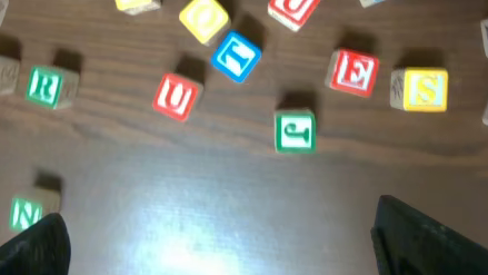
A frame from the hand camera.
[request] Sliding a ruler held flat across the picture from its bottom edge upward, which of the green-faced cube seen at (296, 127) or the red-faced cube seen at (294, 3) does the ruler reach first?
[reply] The green-faced cube.
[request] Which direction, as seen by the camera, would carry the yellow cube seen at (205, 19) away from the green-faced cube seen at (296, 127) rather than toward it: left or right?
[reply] Left.
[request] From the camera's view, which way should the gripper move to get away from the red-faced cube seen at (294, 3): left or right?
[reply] Left.
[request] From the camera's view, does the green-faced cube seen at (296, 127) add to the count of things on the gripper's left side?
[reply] No.
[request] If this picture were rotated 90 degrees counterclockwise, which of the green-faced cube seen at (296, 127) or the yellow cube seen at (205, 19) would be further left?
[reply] The yellow cube.
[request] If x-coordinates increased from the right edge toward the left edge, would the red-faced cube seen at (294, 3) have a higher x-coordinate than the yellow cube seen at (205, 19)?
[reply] No.
